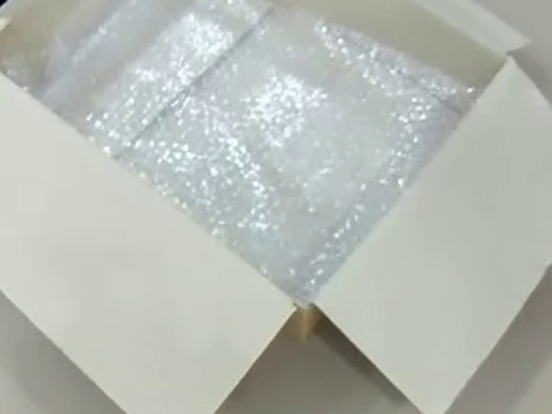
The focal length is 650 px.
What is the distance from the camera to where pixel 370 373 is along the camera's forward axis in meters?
0.480

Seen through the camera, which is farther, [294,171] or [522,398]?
[294,171]

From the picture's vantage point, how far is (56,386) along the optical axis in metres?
0.475

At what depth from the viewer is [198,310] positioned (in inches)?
16.25

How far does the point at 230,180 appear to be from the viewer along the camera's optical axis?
539mm

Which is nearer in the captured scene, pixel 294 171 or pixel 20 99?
pixel 20 99

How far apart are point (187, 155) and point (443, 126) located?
0.223 m

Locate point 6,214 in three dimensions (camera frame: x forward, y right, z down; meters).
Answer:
(0.459, -0.201, 0.003)

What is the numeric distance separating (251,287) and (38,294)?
0.517 feet

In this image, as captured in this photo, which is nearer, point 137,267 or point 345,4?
point 137,267

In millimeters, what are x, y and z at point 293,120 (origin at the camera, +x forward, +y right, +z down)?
(563, 16, -75)

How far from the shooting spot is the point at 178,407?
1.323 ft

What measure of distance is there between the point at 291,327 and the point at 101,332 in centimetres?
13.8

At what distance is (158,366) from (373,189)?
231mm

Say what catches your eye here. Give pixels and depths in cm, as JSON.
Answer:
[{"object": "box", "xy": [244, 146], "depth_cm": 55.3}]

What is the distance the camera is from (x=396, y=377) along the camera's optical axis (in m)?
0.403

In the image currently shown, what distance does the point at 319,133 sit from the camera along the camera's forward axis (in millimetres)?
557

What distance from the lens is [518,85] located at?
18.39 inches
